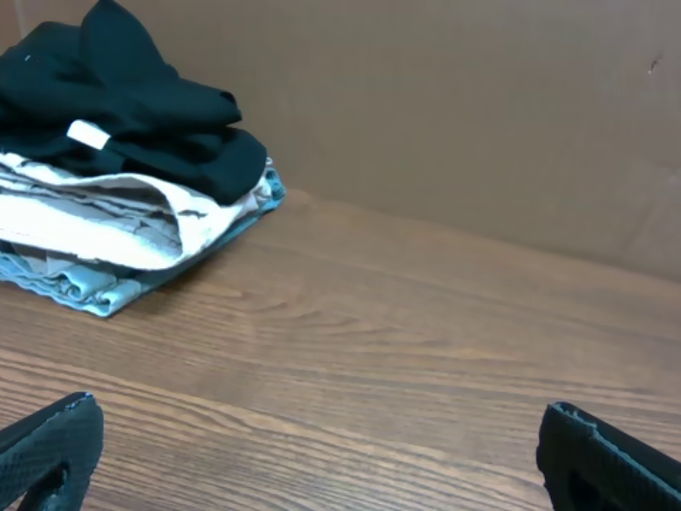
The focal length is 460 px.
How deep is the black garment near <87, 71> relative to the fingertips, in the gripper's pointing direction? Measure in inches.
Approx. 13.0 inches
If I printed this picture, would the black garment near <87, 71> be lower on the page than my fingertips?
No
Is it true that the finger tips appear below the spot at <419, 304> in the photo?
Yes
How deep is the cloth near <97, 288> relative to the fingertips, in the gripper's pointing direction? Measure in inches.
Approx. 8.8 inches
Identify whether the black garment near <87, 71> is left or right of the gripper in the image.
Left
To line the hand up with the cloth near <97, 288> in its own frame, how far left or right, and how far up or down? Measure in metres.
0.167 metres left; 0.099 metres down
